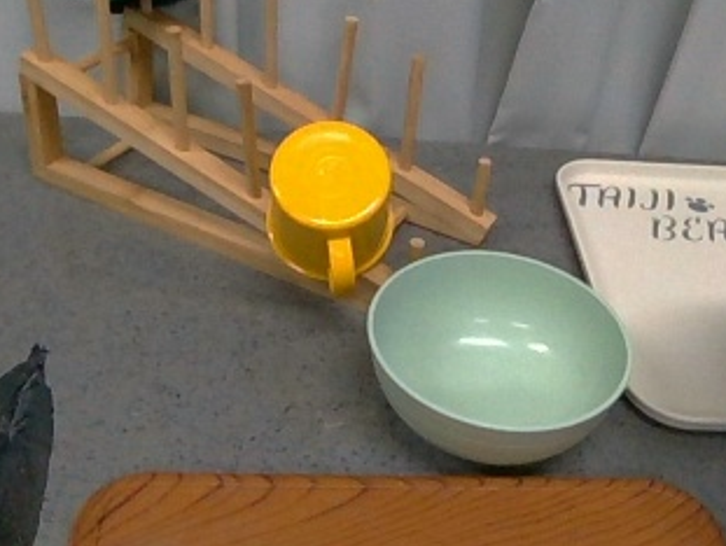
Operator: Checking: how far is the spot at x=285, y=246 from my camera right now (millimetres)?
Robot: 545
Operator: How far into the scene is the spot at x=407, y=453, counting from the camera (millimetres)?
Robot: 490
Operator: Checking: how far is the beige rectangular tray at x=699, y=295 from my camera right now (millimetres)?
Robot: 623
